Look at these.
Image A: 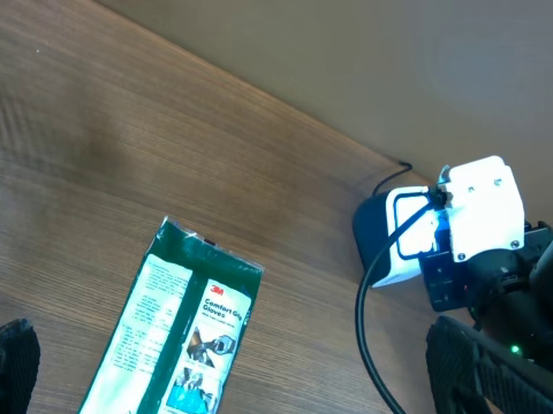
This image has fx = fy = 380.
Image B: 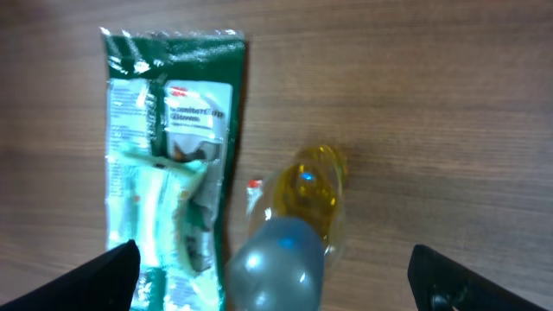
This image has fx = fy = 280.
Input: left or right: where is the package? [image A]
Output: left
